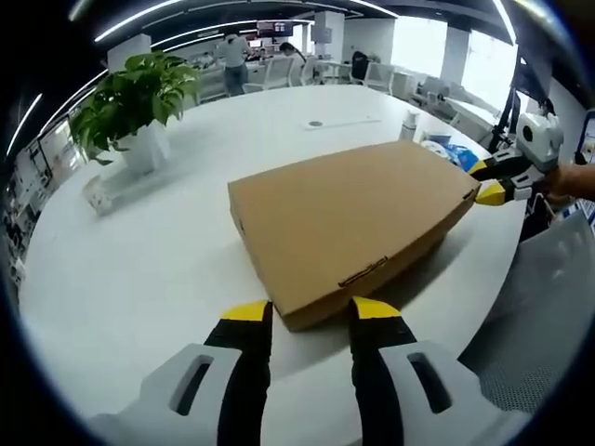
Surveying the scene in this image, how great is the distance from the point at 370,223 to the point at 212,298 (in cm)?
19.5

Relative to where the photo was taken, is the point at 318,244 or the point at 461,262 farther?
the point at 461,262

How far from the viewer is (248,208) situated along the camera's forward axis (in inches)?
6.74

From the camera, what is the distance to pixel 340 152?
0.235 meters

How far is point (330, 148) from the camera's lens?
433 mm

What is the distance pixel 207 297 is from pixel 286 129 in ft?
1.490

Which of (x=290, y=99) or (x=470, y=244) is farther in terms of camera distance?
(x=290, y=99)

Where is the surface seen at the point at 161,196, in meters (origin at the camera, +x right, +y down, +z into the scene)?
(-0.296, -0.042, 0.325)

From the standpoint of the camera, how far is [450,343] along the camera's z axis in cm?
15.7

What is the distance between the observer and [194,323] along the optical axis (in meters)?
0.180

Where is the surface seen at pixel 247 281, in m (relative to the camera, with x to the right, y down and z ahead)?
(-0.070, 0.078, 0.223)

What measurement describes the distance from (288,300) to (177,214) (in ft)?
0.939

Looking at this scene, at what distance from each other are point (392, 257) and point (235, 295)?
0.178 meters

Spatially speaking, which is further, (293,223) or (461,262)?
(461,262)

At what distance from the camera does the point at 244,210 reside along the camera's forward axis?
170mm

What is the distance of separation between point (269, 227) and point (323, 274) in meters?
0.058

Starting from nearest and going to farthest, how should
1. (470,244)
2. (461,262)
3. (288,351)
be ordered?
1. (288,351)
2. (461,262)
3. (470,244)

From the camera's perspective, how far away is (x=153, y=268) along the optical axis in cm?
22.2

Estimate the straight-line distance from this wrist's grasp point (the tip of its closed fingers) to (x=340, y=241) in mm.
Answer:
46

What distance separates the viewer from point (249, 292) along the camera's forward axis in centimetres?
21.4

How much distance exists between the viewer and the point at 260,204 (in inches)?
6.80

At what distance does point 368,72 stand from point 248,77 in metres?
1.772

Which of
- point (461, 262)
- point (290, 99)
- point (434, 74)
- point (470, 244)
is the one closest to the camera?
point (461, 262)

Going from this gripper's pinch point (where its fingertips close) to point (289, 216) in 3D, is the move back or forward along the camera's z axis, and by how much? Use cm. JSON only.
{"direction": "forward", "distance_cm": 3.4}

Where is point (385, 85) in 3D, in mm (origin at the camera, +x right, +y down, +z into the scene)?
(1306, -2163, 2524)

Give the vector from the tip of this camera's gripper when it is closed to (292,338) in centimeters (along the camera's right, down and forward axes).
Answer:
(-1.2, 7.8, 5.6)

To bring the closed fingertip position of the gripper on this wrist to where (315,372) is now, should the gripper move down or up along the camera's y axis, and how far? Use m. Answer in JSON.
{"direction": "down", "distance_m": 0.107}
